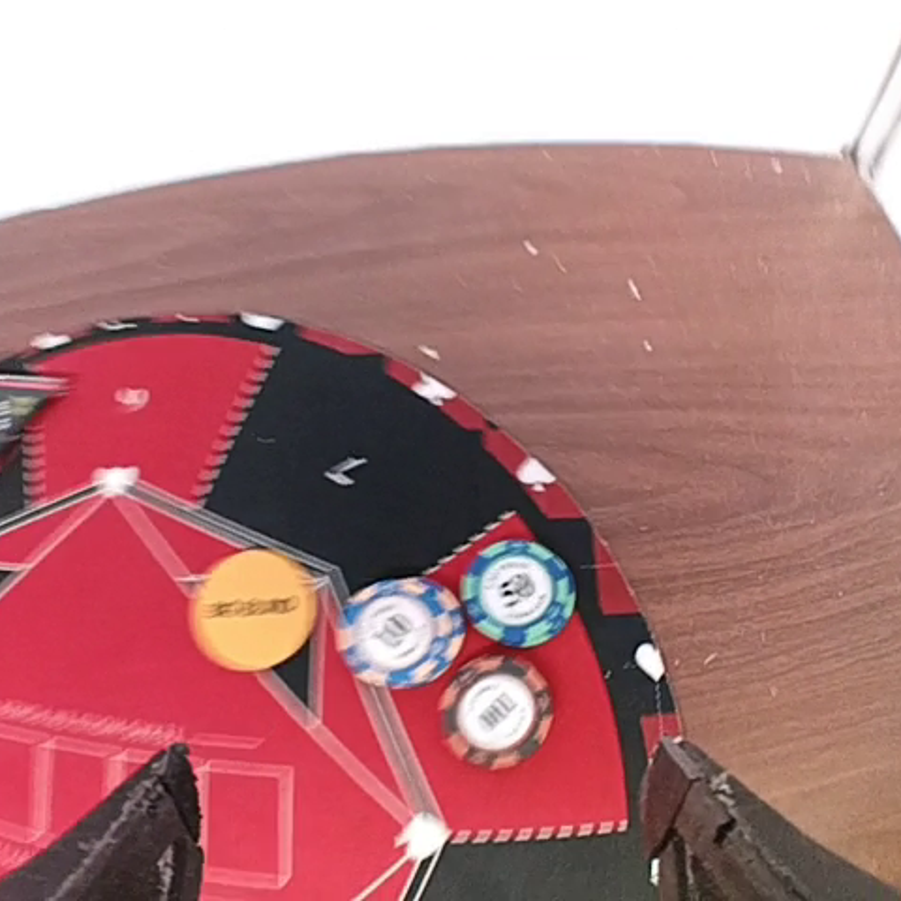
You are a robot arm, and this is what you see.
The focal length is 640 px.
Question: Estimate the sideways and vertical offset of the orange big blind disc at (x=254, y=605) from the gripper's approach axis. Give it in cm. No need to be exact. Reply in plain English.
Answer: Move the gripper 7 centimeters to the left and 7 centimeters down.

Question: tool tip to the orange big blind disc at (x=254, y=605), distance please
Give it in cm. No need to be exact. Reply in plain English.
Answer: 16 centimeters from the fingertips.

